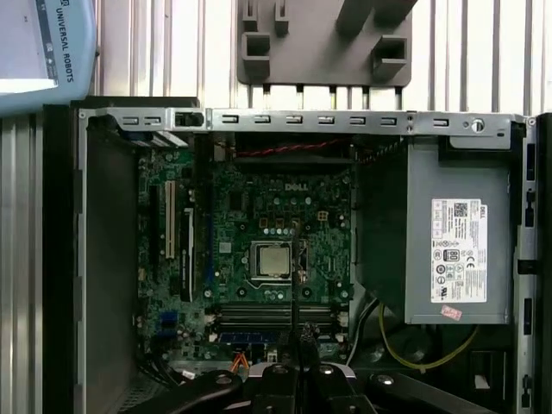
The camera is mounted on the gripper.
### Work out which of the spot at (77, 135) and the spot at (465, 16) is closer to the camera.
Out of the spot at (77, 135) and the spot at (465, 16), closest to the camera is the spot at (77, 135).

### Of the two, the spot at (247, 284) and the spot at (489, 338), which is closest to the camera?
Between the spot at (247, 284) and the spot at (489, 338), the one that comes first in depth is the spot at (489, 338).

### How much distance separates the camera from the spot at (496, 309)?
The distance between the lens and the spot at (496, 309) is 25.5 centimeters.

### the spot at (271, 52) or the spot at (443, 215) nearer to camera
The spot at (271, 52) and the spot at (443, 215) differ in depth, and the closer of them is the spot at (443, 215).

### How much is the distance from the spot at (496, 309) to the spot at (271, 52)?
distance from the spot at (496, 309) to the spot at (271, 52) is roughly 34.4 centimeters

### How far is the spot at (247, 284) away from the spot at (465, 16)?
In the real scene, the spot at (247, 284) and the spot at (465, 16) are separated by 41.4 centimeters, point to point.

